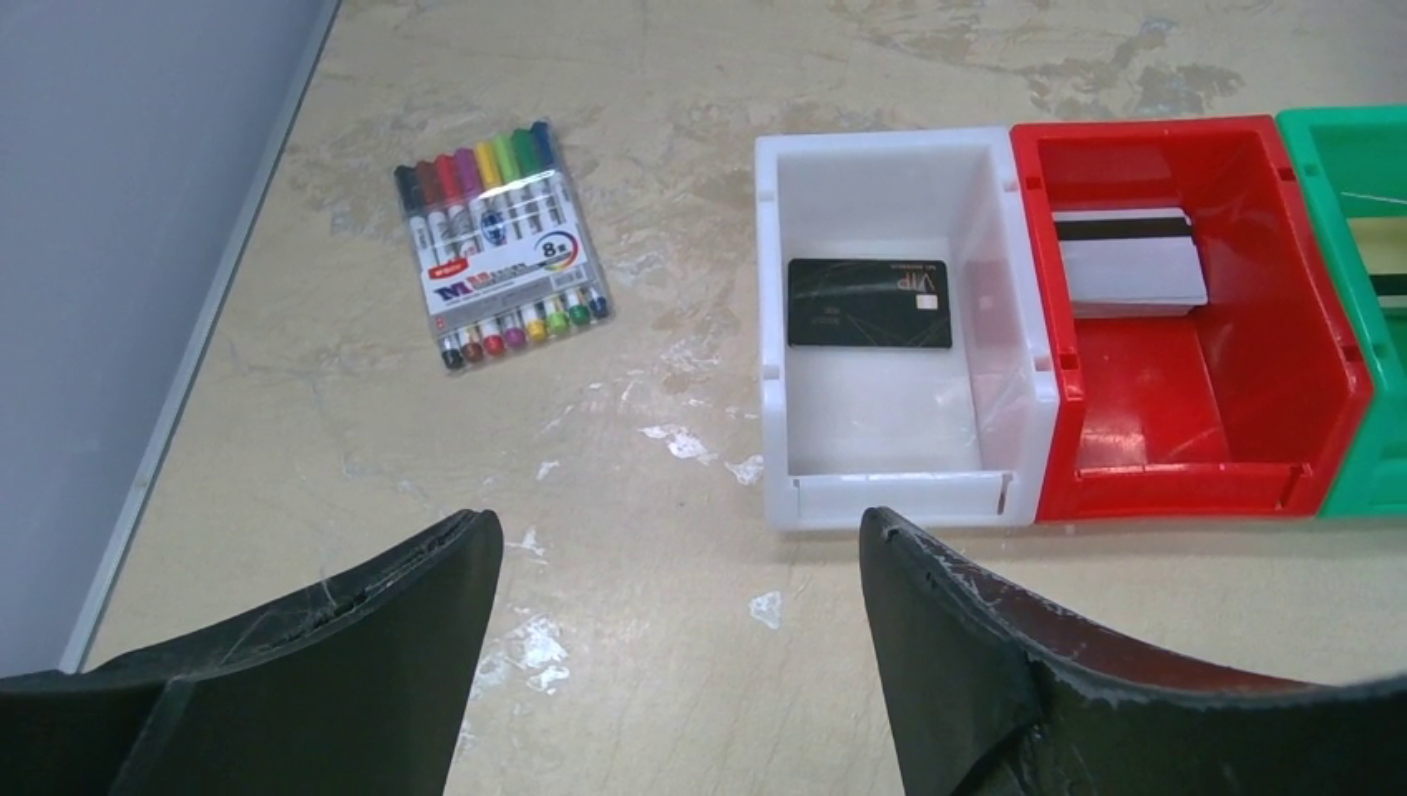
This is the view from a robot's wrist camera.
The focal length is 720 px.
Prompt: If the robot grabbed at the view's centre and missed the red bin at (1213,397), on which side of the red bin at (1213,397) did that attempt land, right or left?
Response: left

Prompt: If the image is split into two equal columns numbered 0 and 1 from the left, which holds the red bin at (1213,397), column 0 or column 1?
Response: column 1

